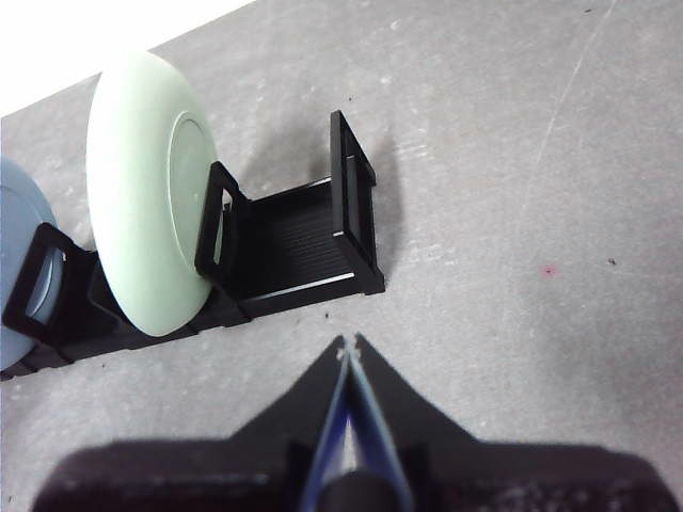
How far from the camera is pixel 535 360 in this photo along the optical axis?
0.945ft

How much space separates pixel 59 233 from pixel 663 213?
0.500 m

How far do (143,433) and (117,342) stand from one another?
0.087 metres

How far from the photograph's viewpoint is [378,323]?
0.343 metres

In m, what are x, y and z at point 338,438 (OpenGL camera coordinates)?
(-0.002, -0.041, -0.106)

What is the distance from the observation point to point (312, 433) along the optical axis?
3.16 inches

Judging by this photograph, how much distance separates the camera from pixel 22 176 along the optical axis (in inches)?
17.33

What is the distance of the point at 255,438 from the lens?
0.254 ft

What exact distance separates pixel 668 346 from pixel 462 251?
0.441 ft

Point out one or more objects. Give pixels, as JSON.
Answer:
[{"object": "squared loop handle", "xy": [355, 203]}]

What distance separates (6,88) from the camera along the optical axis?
2.578 feet

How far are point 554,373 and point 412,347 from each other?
0.088 meters

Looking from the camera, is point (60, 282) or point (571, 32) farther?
point (60, 282)

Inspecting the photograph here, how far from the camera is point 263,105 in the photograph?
0.544 meters

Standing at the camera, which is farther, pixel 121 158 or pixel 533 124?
pixel 533 124

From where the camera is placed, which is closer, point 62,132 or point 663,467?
point 663,467

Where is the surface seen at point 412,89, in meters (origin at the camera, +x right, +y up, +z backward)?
(0.059, 0.157, -0.457)

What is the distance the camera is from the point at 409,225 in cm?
37.7
